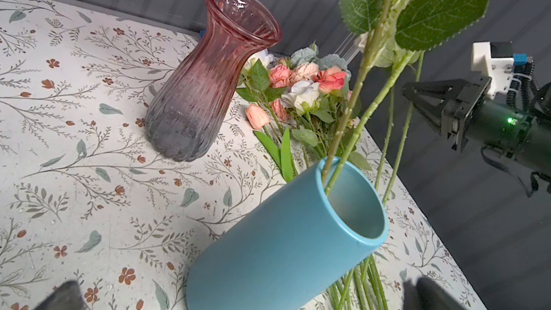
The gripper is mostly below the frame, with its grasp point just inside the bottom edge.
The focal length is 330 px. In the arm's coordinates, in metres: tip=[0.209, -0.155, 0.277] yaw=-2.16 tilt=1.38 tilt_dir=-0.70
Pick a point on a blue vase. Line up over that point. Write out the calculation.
Blue vase: at (282, 254)
Spot straight below the gripper: below the image
Gap right in the image ≈ 0.098 m
Gap up in the image ≈ 0.091 m
Image right, in the arm's axes = (cos(yaw), sin(yaw)) = (cos(-2.16), sin(-2.16)) = (-0.556, -0.831)
Image up, in the arm's axes = (-sin(yaw), cos(yaw)) = (0.831, -0.556)
Move = gap right * image right + gap up * image up = 0.098 * (-0.556, -0.831) + 0.091 * (0.831, -0.556) = (0.021, -0.132) m
Target = tip + move = (0.209, -0.155) + (0.021, -0.132) = (0.230, -0.287) m
Length of the move = sqrt(0.021^2 + (-0.132)^2) = 0.134 m
Already lined up (within 0.02 m)? 0.134 >= 0.02, so no
